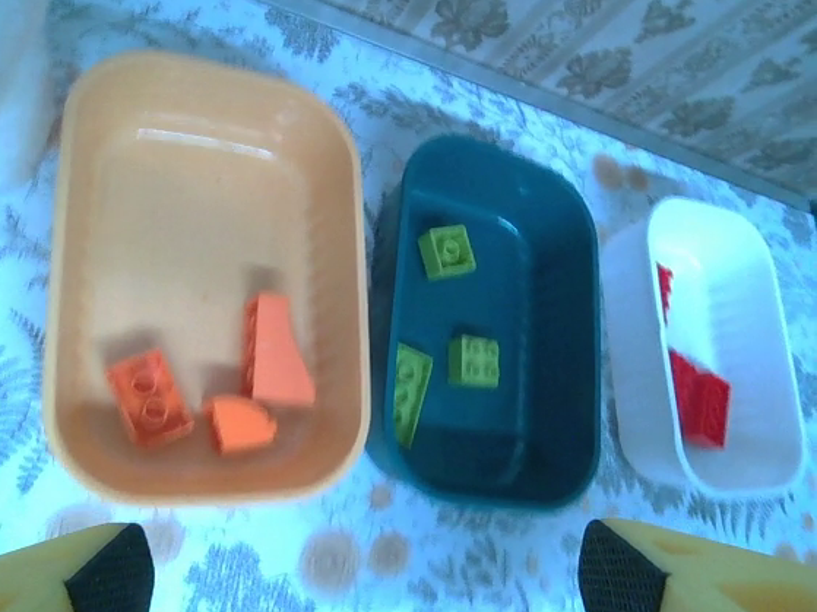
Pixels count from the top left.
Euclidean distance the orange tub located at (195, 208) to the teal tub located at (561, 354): 11.0 inches.
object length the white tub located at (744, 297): 9.6 inches.
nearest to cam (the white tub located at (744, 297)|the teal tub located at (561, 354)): The teal tub.
